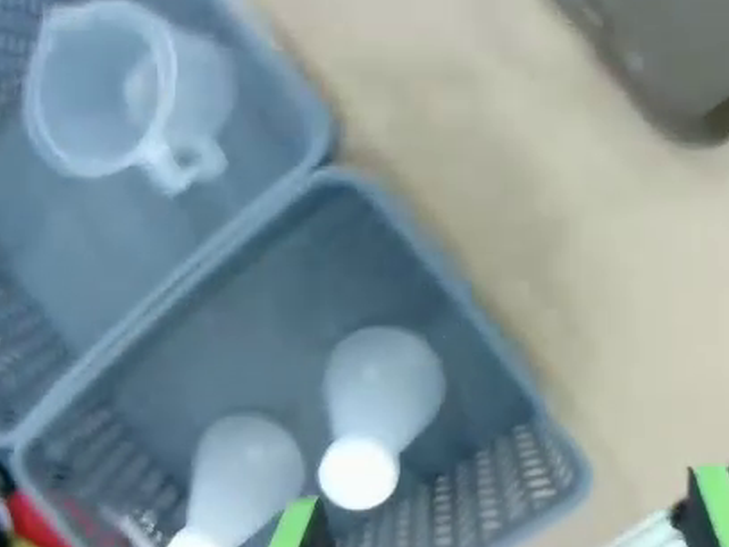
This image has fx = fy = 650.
Tell me how far into the scene the point at (92, 417) sits, measured from the camera. I need it in metres. Format: JSON -> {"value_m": 0.465}
Is the point at (529, 481) more than 0.2m from where the picture was taken? Format: JSON -> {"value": true}
Is the point at (678, 117) at a shallower depth than the point at (38, 79)? Format: JSON -> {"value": false}
Hey, which is nearer the camera, the point at (95, 258) or the point at (604, 50)? Format: JSON -> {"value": "point at (604, 50)"}
How far is the point at (6, 487) from where the picture was taken? I need it in metres. Format: JSON -> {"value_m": 1.467}
